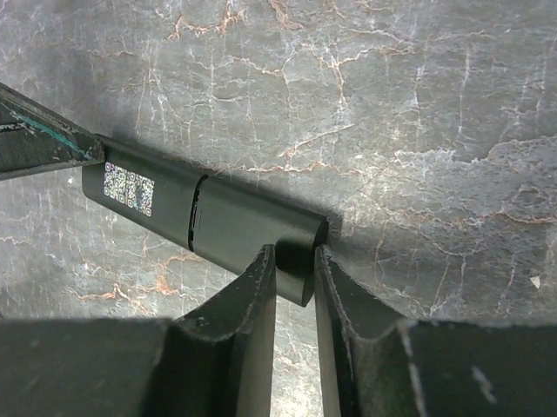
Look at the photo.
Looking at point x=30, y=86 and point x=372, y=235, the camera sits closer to point x=372, y=235.
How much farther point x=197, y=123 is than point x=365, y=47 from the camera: five centimetres.
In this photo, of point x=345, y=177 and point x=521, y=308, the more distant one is point x=345, y=177.
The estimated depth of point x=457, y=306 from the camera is thirteen centimetres.
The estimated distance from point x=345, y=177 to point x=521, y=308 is eight centimetres.
